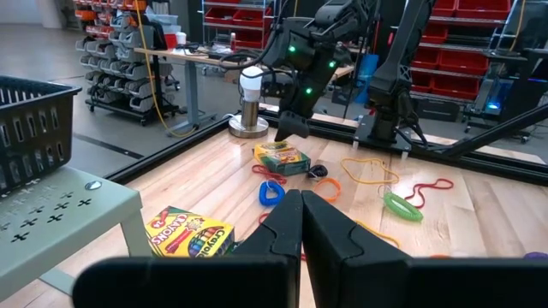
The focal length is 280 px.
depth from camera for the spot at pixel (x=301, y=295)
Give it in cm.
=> 28.4 cm
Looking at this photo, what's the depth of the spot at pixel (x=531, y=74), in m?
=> 2.916 m
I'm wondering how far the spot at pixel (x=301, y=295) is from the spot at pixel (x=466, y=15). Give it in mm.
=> 4351 mm
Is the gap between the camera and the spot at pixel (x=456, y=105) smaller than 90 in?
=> no
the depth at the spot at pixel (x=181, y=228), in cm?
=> 32.4 cm
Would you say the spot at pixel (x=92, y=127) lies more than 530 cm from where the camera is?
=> no
